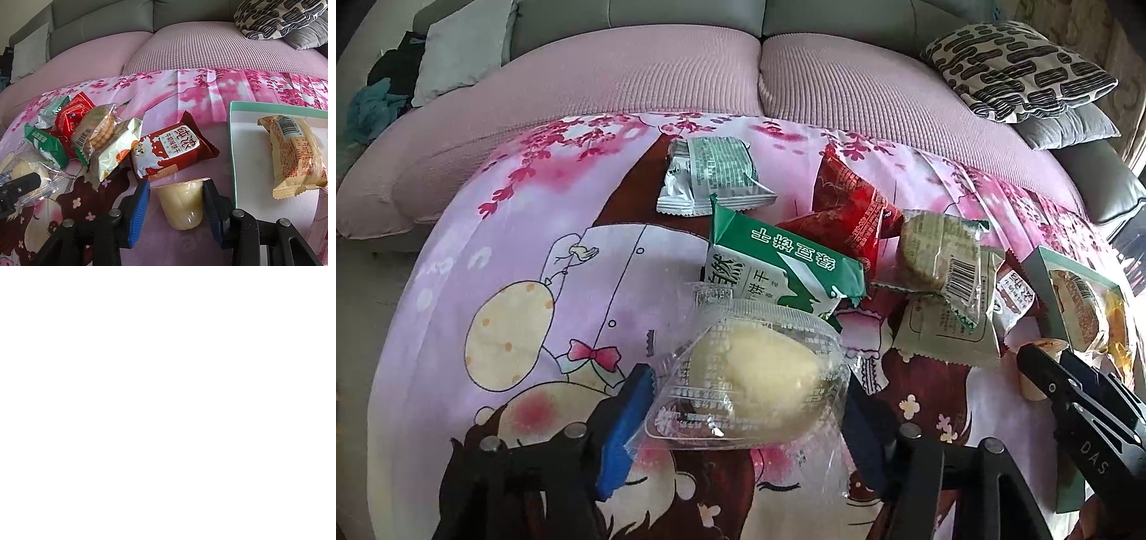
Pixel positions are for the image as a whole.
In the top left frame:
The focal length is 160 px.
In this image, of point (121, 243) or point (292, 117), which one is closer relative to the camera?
point (121, 243)

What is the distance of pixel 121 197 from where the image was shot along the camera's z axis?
0.143m

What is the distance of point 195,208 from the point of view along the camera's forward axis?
106 mm

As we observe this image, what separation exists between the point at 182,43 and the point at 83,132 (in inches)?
14.29

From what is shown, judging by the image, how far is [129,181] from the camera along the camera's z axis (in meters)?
0.154

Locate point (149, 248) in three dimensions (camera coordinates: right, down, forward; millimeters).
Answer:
(-13, 95, 108)

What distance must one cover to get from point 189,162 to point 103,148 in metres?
0.082

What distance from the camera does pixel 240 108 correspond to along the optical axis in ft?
0.541

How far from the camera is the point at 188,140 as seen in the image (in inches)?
5.82

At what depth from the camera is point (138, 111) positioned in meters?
0.224

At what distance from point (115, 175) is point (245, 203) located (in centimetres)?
13.1

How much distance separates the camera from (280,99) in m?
0.199

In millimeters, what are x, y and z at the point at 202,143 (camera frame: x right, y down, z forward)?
(35, 9, 143)

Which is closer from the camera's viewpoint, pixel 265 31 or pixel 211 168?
pixel 211 168

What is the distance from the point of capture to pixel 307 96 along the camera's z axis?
0.639ft

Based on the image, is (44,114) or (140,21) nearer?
(44,114)

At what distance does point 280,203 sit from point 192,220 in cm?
8.5
